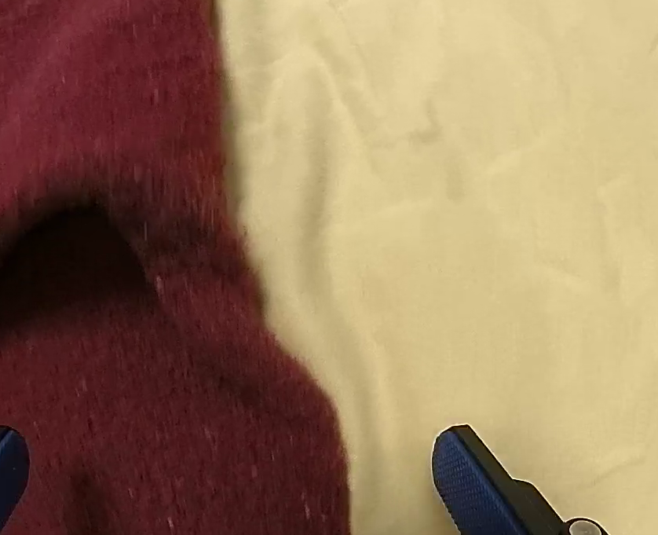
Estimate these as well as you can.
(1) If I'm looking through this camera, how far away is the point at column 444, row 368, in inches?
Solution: 5.5
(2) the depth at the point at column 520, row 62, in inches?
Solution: 7.1
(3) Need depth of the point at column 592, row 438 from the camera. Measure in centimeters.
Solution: 13.5
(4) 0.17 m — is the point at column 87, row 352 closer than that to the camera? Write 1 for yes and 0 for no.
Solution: 1
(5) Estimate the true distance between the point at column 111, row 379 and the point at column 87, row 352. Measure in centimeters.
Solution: 1.2
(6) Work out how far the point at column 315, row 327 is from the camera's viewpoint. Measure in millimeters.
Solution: 143
